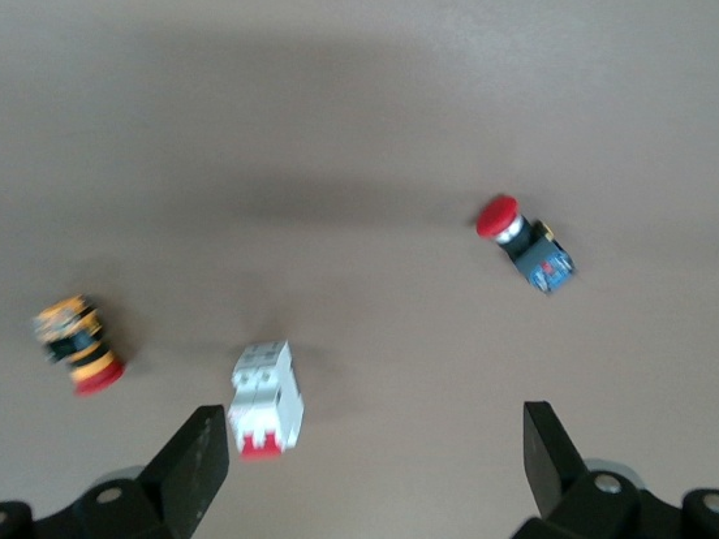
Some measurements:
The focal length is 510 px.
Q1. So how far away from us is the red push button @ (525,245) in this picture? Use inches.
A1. Around 14.9in.

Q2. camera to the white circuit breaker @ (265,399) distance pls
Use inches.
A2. Roughly 15.2in from the viewpoint.

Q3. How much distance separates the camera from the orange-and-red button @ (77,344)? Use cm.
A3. Its depth is about 39.9cm.

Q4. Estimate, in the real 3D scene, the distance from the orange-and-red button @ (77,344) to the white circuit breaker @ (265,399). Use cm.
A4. Somewhere around 16.0cm.

